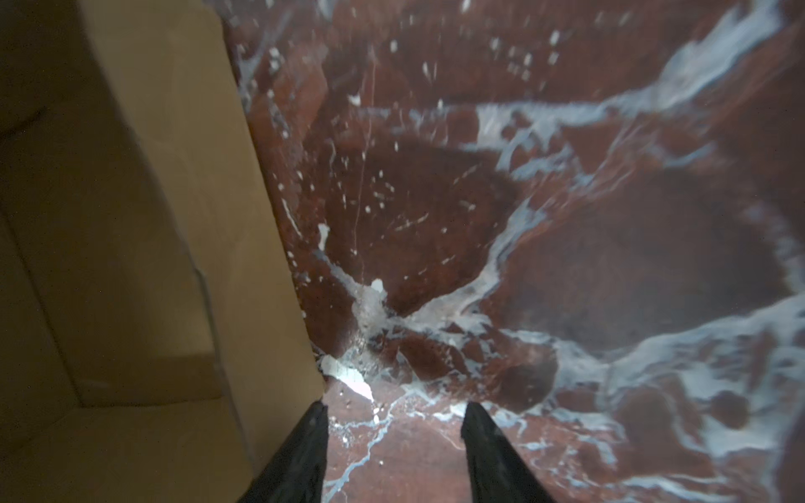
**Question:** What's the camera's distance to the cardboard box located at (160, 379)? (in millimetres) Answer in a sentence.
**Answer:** The camera sees the cardboard box located at (160, 379) at a depth of 144 mm.

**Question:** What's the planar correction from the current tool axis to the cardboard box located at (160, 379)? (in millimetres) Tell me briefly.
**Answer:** Move the gripper 119 mm left and 30 mm down.

